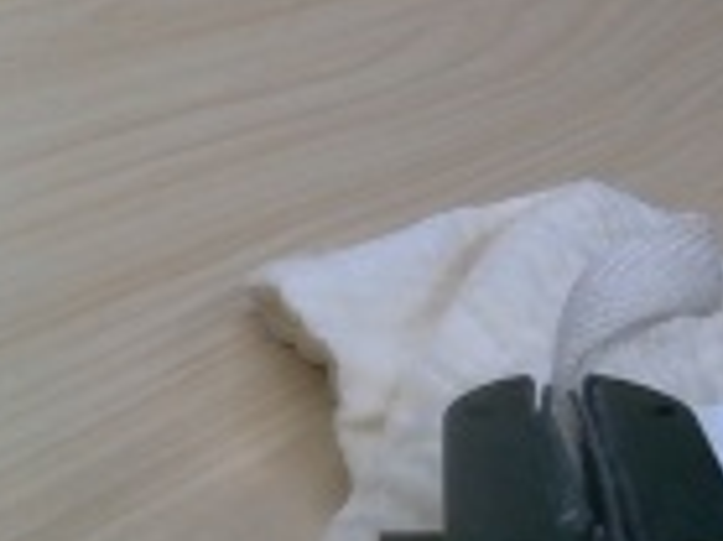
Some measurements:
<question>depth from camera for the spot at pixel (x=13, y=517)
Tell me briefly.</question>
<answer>About 213 millimetres from the camera.</answer>
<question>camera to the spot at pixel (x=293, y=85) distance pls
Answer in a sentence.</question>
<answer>I'd estimate 360 millimetres.</answer>
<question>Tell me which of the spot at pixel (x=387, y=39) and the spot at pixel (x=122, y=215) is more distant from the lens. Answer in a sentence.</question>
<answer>The spot at pixel (x=387, y=39) is more distant.</answer>
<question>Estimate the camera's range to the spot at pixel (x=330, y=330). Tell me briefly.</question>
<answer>Close to 246 millimetres.</answer>
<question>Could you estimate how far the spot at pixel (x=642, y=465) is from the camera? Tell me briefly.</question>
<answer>Roughly 89 millimetres.</answer>
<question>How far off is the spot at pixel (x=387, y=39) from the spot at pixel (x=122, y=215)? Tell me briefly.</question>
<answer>Estimated: 146 millimetres.</answer>
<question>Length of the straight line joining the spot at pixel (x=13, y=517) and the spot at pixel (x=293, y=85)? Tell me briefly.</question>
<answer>About 185 millimetres, straight-line.</answer>
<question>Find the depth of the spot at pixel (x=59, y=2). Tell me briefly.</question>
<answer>363 millimetres, roughly.</answer>
